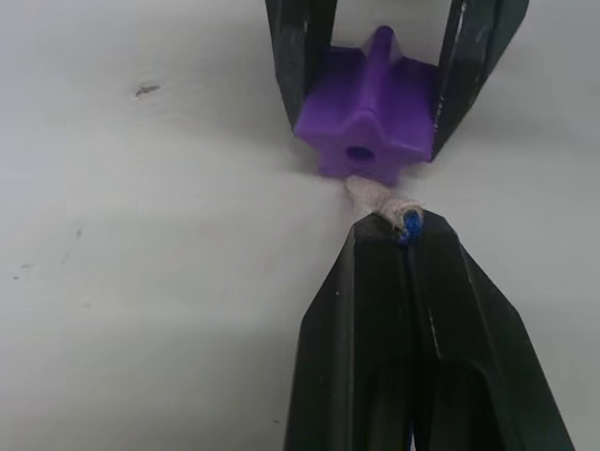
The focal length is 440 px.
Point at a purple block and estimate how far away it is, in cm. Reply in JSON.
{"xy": [367, 118], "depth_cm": 9.8}
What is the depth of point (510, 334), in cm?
6.2
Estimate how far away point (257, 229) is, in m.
0.11
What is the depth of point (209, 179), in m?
0.12
